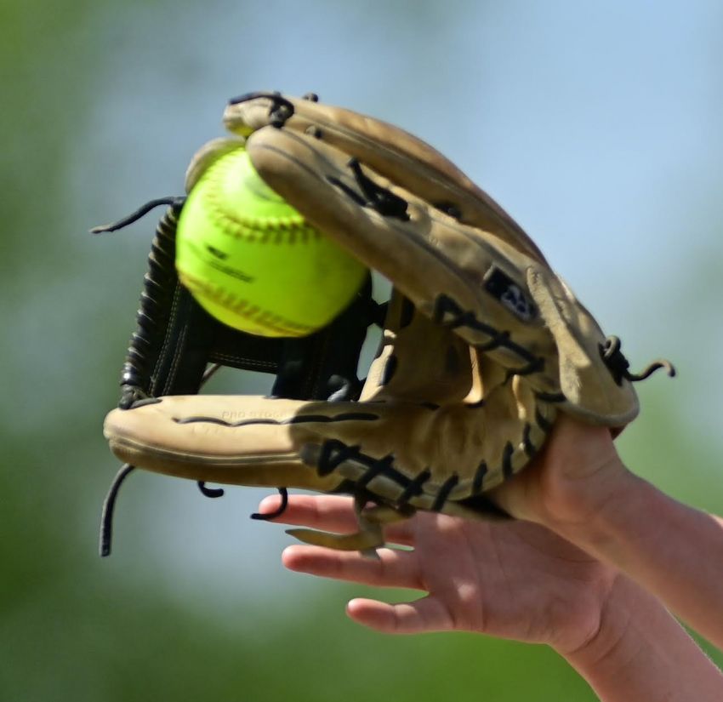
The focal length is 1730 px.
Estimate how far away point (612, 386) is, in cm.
84.9
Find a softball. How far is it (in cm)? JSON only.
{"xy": [259, 256], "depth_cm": 87.5}
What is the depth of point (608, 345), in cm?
86.1
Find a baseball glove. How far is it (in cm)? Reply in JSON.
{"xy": [427, 361], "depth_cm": 93.2}
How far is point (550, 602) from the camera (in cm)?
100.1
